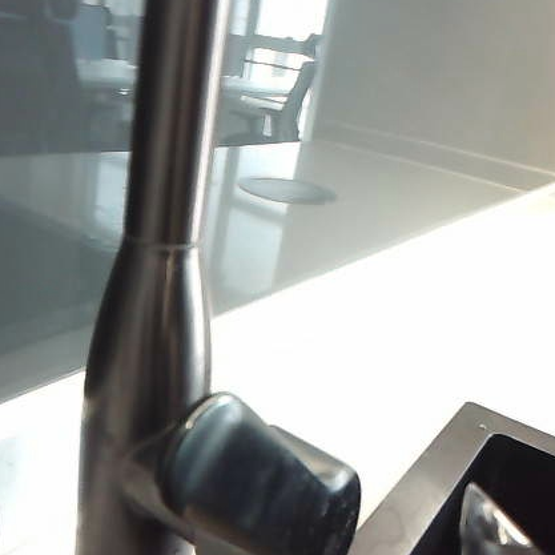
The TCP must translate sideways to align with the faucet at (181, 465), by 0.7 cm left.
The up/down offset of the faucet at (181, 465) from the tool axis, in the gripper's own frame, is 0.3 cm up.
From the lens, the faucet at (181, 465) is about 9.9 cm away.
